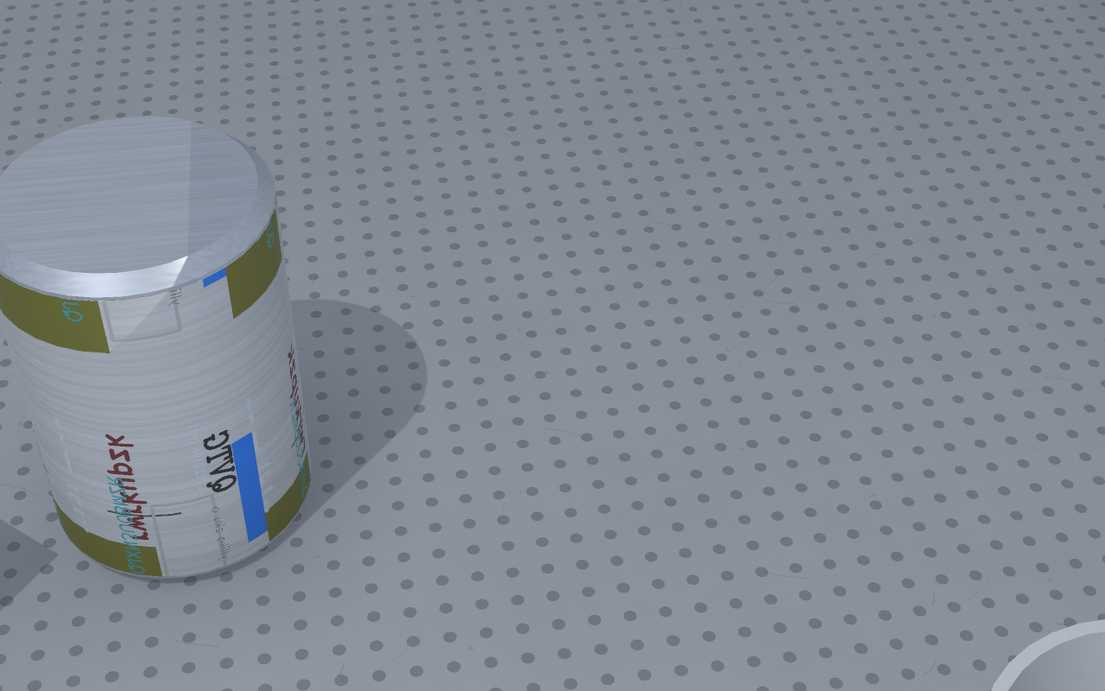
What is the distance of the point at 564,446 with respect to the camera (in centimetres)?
48.3

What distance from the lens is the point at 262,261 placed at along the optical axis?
0.393m

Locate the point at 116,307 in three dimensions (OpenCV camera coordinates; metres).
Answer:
(-0.103, -0.009, 0.371)

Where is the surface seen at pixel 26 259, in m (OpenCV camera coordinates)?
(-0.125, -0.020, 0.373)

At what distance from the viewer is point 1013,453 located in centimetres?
48.3

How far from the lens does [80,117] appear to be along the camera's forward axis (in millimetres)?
613

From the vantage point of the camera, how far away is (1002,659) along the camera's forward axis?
425 mm

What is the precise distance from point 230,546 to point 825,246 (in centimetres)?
24.1

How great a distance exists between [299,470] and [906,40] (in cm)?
34.9

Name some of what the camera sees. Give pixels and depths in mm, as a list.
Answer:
- can (155, 342): 381 mm

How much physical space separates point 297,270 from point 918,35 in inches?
11.48

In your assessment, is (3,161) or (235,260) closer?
(235,260)

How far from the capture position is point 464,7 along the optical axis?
0.679m

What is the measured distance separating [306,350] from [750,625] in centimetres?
17.5

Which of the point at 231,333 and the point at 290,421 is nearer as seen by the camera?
the point at 231,333

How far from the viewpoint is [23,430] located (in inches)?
19.09

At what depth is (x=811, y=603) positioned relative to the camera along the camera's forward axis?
17.27 inches

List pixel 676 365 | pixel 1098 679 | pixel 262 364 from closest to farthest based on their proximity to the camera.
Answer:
pixel 1098 679
pixel 262 364
pixel 676 365
